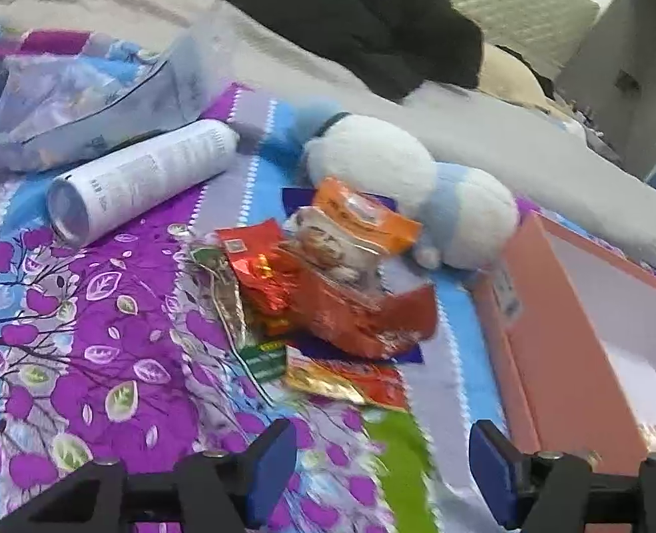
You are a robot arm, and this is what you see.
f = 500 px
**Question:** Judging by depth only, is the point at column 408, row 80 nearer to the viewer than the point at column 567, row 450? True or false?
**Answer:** False.

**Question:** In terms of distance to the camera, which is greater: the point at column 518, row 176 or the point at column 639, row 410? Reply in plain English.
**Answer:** Given the point at column 518, row 176 and the point at column 639, row 410, the farther one from the lens is the point at column 518, row 176.

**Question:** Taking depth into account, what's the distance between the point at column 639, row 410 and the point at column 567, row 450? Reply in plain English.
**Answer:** The actual distance between the point at column 639, row 410 and the point at column 567, row 450 is close to 26.8 centimetres.

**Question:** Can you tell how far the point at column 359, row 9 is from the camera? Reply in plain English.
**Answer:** In this image, the depth of the point at column 359, row 9 is roughly 76.2 centimetres.

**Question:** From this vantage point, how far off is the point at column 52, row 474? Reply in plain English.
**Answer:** Measured from the camera, the point at column 52, row 474 is 22.2 centimetres away.

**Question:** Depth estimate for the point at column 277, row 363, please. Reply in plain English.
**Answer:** Looking through the camera, the point at column 277, row 363 is about 35.2 centimetres away.

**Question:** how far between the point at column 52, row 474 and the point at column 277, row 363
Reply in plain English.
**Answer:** A string stretched from the point at column 52, row 474 to the point at column 277, row 363 would measure 17.7 centimetres.

